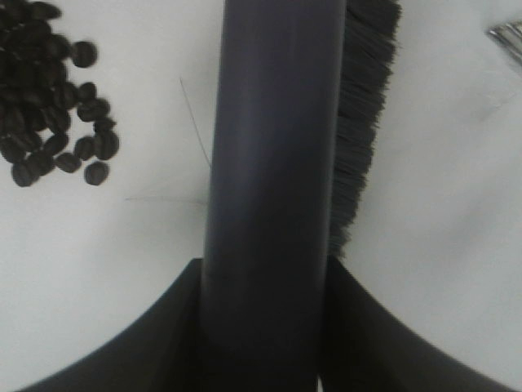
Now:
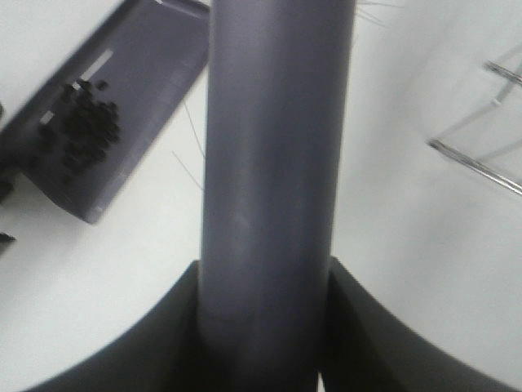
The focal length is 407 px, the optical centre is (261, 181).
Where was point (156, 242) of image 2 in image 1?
out of view
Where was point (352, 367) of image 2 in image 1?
on the gripper
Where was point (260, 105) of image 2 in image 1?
moved
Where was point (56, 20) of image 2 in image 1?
out of view
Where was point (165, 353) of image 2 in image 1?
on the gripper
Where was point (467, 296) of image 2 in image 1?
[507, 292]
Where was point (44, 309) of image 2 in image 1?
out of view
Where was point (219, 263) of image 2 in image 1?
moved
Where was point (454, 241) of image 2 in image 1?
[507, 207]
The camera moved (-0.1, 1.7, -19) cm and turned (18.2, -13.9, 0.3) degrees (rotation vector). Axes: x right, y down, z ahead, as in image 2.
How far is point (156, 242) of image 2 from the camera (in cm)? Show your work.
In image 1: out of view, so can't triangulate
Depth ≈ 35.9 cm
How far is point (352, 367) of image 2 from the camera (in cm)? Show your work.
In image 1: it moves with the camera, so can't triangulate
Depth ≈ 8.2 cm
